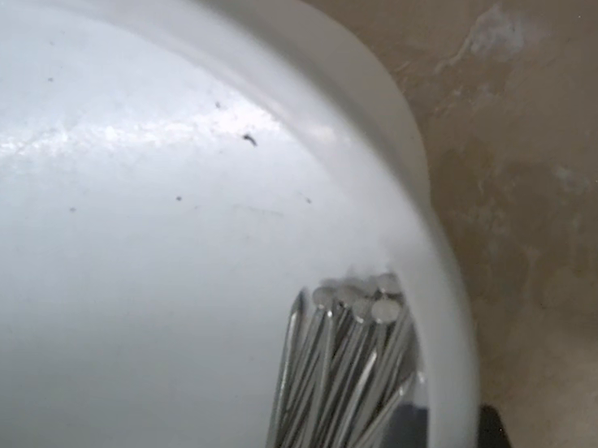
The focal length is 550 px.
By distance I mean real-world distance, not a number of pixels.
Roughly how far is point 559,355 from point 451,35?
89 mm

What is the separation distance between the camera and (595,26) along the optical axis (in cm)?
12.7

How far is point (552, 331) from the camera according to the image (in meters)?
0.135

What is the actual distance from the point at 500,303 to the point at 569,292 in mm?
19

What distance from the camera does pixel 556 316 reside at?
13.5 cm

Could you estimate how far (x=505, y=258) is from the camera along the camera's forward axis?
0.469 feet

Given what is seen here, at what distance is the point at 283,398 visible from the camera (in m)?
0.157

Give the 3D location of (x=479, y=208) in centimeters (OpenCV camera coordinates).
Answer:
(5.0, -0.3, 14.8)

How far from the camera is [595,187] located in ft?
0.419

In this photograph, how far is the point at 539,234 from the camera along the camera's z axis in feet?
0.450

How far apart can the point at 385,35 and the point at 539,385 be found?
0.347 ft

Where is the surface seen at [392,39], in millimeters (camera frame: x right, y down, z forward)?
(29, -54, 167)

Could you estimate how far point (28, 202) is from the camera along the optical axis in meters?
0.151

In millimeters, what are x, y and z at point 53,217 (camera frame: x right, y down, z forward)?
(-56, -3, 152)

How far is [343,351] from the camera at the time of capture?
145mm
